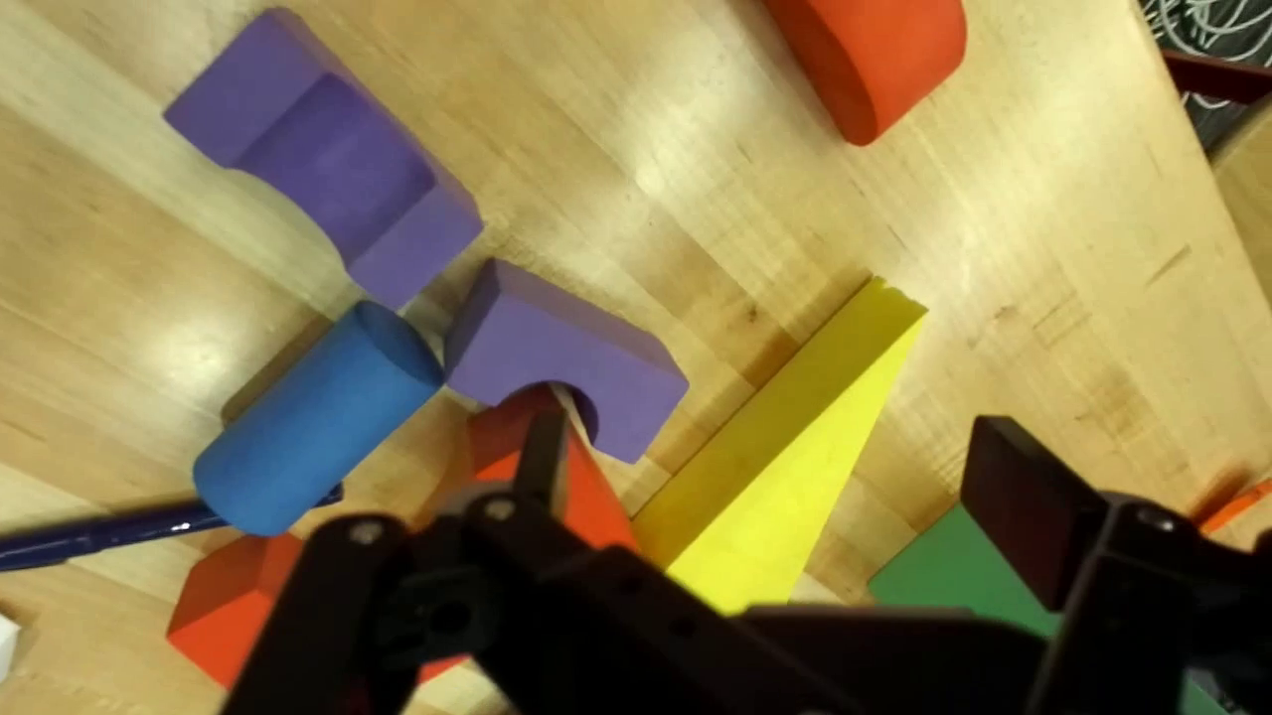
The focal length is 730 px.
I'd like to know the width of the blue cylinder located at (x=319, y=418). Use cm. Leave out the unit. 3.5
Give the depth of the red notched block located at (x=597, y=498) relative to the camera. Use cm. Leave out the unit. 26.1
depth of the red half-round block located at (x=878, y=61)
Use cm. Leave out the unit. 21.8
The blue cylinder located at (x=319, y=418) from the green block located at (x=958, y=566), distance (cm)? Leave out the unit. 30.1
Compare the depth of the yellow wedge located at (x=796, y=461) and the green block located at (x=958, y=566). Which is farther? green block
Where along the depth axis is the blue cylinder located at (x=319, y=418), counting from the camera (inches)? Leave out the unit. 8.8
